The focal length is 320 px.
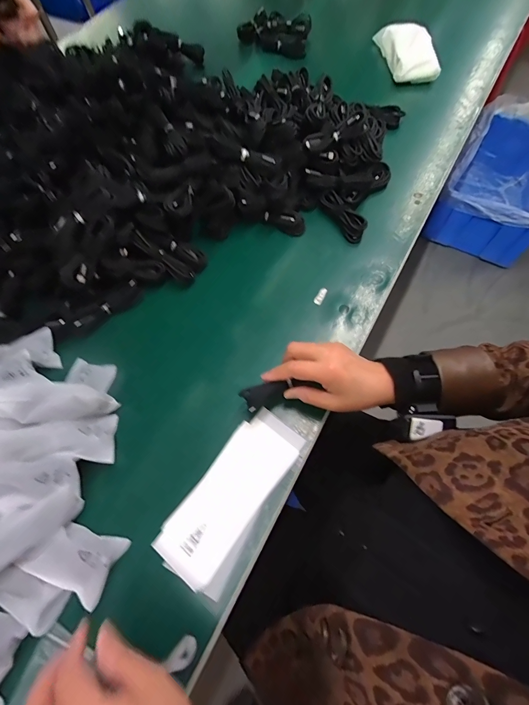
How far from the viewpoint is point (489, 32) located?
77.2 centimetres

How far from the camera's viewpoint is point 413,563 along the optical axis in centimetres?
20.8

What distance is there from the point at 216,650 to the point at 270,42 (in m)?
1.17

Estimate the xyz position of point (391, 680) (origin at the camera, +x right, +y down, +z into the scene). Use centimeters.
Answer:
(6.9, 17.7, 17.1)

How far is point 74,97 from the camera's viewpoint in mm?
557

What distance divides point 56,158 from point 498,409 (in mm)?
704

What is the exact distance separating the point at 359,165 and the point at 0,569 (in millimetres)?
727

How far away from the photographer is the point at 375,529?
0.24 m

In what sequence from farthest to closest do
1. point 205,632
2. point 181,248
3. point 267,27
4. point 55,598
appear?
1. point 267,27
2. point 181,248
3. point 205,632
4. point 55,598

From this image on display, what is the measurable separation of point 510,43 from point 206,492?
3.427 ft

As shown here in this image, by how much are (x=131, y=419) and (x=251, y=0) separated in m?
1.54

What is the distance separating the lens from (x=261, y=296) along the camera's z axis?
0.51m

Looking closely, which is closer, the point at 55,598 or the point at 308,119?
the point at 55,598

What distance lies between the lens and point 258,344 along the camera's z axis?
52.8cm

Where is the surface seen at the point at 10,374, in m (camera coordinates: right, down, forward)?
(-0.326, 0.028, 0.407)

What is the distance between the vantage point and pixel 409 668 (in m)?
0.17

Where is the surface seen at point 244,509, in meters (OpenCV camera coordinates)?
(-0.023, 0.184, 0.371)

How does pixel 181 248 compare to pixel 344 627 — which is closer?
pixel 344 627

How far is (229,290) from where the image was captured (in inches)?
20.20

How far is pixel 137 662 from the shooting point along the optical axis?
24.9 centimetres

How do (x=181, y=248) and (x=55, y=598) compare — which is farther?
(x=181, y=248)

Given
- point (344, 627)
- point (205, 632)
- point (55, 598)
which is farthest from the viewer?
point (205, 632)

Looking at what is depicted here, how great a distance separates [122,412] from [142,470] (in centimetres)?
9.1
